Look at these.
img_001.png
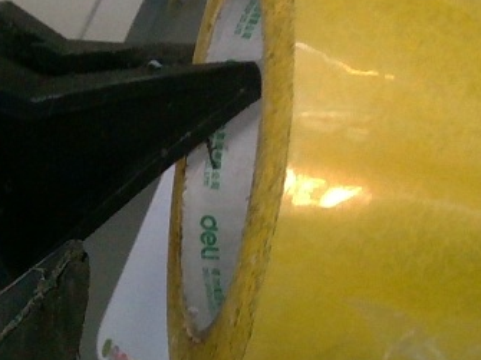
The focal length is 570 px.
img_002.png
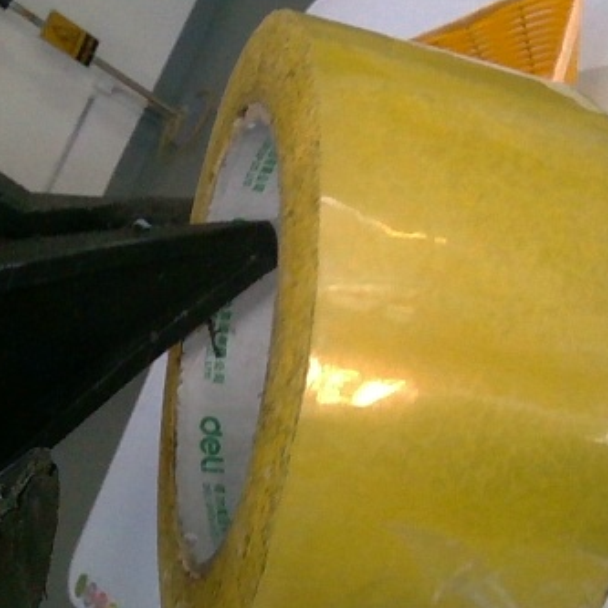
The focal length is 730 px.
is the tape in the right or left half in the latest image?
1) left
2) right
2) right
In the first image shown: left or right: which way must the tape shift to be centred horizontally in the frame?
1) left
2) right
1) left
